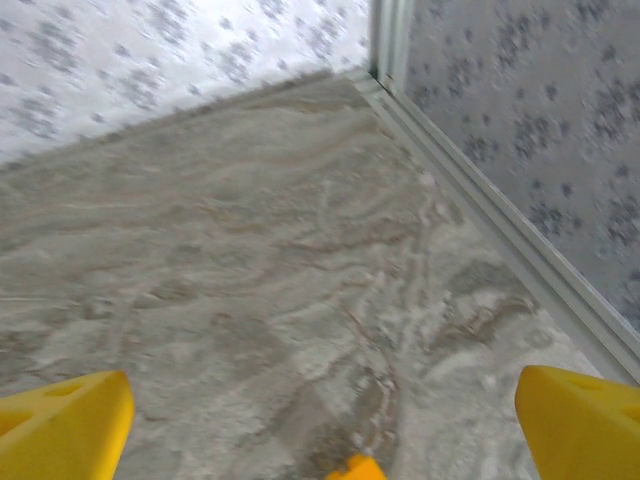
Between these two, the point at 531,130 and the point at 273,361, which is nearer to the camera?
the point at 273,361

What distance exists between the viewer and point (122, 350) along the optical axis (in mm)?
298

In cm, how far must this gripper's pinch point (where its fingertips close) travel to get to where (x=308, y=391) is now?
19.1

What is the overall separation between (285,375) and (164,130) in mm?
328

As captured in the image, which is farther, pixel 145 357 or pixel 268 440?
pixel 145 357

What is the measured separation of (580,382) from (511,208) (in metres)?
0.36

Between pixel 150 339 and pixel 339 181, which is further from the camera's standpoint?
pixel 339 181

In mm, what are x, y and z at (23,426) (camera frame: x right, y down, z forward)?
(-51, 32, 66)

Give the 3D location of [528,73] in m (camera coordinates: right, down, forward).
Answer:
(0.181, -0.146, 0.337)

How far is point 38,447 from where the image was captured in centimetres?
6.5

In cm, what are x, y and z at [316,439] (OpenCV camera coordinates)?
(-0.3, 13.0, 25.3)

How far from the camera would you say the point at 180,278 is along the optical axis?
0.33 m

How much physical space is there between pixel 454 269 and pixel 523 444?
13.2 cm

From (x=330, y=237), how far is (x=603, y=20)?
0.25 m

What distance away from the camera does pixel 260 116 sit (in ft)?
1.52

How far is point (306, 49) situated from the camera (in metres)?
0.49

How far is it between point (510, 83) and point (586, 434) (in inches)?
14.35

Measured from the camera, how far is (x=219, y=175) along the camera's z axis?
0.41 meters

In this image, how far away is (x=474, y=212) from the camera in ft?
1.19

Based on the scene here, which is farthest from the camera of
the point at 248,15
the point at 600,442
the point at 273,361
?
the point at 248,15

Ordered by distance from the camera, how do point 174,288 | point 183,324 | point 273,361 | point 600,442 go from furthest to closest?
1. point 174,288
2. point 183,324
3. point 273,361
4. point 600,442

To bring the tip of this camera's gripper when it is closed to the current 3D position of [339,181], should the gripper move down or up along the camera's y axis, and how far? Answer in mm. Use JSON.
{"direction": "up", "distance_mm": 94}

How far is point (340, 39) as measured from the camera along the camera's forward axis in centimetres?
49.8

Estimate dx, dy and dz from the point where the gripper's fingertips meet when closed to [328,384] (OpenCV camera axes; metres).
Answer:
(0.004, 0.066, 0.180)

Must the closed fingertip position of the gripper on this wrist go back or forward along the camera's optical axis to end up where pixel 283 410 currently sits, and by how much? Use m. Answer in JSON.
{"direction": "forward", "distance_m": 0.171}

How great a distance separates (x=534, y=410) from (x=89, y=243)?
0.38 m

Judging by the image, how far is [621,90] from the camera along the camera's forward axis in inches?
10.66
